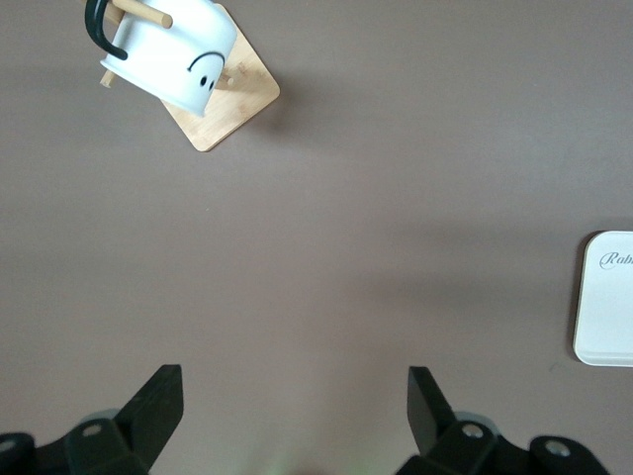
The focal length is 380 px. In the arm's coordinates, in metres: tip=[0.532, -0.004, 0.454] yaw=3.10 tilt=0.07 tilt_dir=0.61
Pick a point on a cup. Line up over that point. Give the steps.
Cup: at (174, 63)
Going straight down, the gripper lands at: (330, 242)
Error right in the image ~ -0.111 m
Error up in the image ~ 0.186 m
Image right, in the arm's axes = (cos(yaw), sin(yaw)) = (cos(3.10), sin(3.10)) = (-0.999, 0.042)
Image up, in the arm's axes = (-sin(yaw), cos(yaw)) = (-0.042, -0.999)
Move = error right * image right + error up * image up = -0.111 * (-0.999, 0.042) + 0.186 * (-0.042, -0.999) = (0.103, -0.190) m
Target = tip + move = (0.532, -0.004) + (0.103, -0.190) = (0.635, -0.194) m
Length of the move = sqrt(0.103**2 + (-0.190)**2) = 0.216 m
Lined up to begin with (within 0.02 m)? 0.216 >= 0.02, so no
